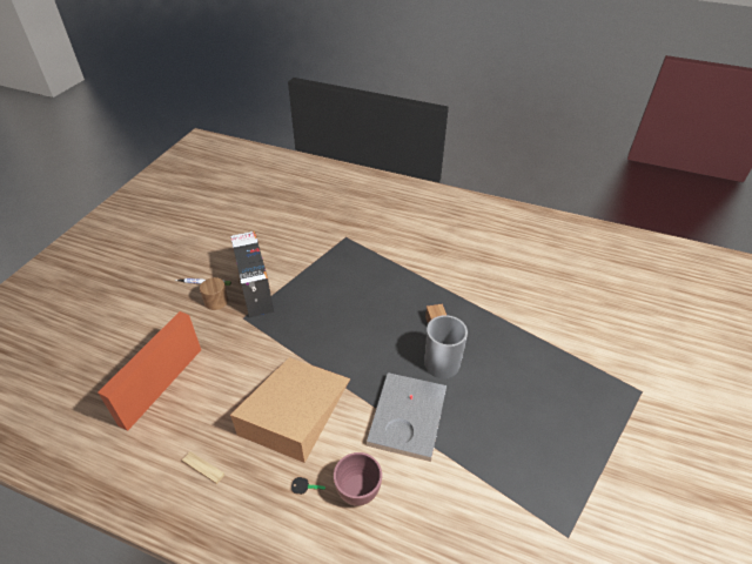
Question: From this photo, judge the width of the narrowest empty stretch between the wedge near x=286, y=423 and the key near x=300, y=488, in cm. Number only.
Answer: 2.3

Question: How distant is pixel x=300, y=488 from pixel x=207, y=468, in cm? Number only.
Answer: 14.2

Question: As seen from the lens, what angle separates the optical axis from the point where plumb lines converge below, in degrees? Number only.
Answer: 45

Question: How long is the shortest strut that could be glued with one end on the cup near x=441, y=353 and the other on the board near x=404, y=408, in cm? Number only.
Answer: 2.1

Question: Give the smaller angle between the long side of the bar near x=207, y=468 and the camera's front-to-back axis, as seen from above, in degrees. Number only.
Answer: 60

